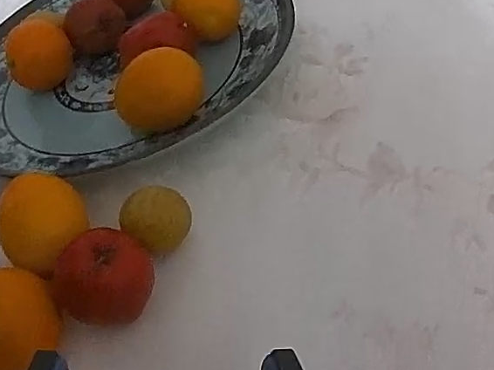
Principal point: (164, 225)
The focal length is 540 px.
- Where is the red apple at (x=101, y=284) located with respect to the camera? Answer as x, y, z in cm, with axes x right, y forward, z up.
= (-1.9, 15.6, -1.7)
